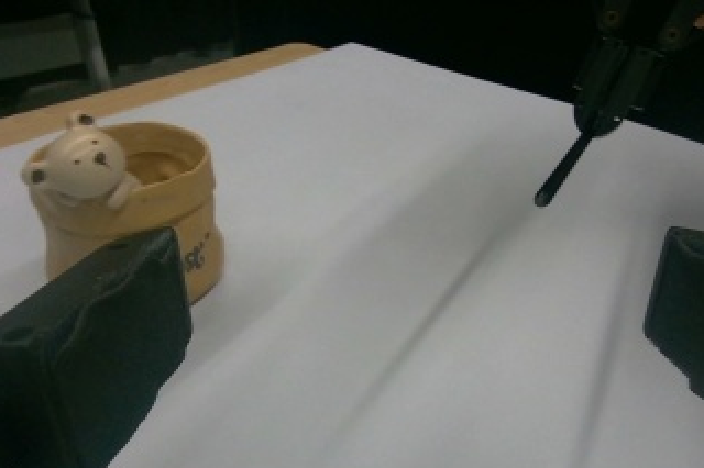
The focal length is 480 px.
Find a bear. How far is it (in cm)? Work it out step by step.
Position in the image: (80, 172)
Edge pixels: (59, 202), (113, 139)
Apparent size = √((113 - 59)² + (202 - 139)²) = 83 px
Real size ≈ 3.3 cm
Depth = focal length × real size / apparent size = 480 × 3.3 / 83 = 19.1 cm
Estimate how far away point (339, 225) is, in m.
0.33
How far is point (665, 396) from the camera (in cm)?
24.3
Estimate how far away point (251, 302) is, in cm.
26.3
